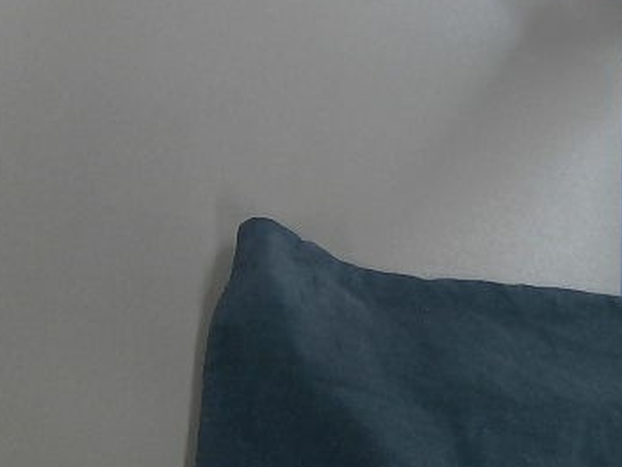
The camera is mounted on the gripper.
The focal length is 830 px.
Estimate how far from the lens the surface at [325, 339] is. Answer: 34.7 centimetres.
Taking the surface at [29, 311] as the reference, how far behind it is the surface at [40, 6] in depth? Answer: 5.6 centimetres.
How far off is the surface at [474, 164] from whoever took this picture? Answer: 41.5 centimetres.
